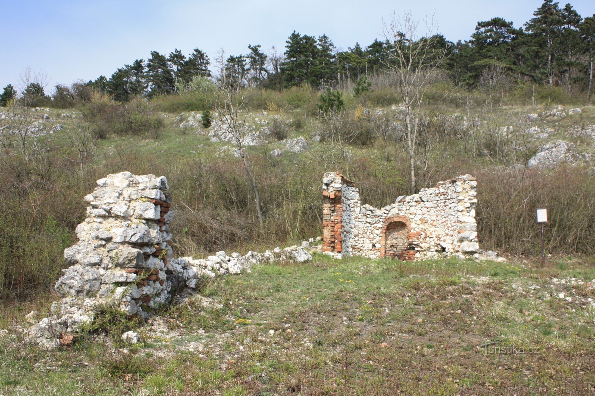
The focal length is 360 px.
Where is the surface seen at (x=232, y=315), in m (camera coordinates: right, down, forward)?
(-1.15, 2.09, 6.38)

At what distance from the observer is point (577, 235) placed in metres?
14.1

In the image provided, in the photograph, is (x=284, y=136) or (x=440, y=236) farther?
(x=284, y=136)

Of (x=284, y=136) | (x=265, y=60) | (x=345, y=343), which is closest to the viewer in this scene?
(x=345, y=343)

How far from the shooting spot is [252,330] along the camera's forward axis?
5691mm

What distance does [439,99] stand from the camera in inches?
1077

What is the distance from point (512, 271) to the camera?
9.61 m

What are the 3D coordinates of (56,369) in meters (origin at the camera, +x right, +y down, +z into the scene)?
(-2.71, 1.94, 4.04)

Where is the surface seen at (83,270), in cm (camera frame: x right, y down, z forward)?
(-328, 110, 549)

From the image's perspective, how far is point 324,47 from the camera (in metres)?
40.9

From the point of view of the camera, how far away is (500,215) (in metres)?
14.7

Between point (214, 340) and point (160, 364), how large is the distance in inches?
43.6

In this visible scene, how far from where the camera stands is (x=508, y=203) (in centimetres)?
1455

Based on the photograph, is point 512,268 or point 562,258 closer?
point 512,268

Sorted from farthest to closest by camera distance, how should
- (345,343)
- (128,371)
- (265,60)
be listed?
(265,60), (345,343), (128,371)

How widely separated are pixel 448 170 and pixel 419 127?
16.3ft

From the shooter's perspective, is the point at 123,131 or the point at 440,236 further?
the point at 123,131

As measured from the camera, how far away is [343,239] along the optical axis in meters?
13.5

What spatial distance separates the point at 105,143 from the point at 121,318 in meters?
24.7

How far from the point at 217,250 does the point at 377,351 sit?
10.5 meters

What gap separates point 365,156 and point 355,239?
8.74 m

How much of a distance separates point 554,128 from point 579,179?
11.7 m

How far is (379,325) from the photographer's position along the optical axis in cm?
595
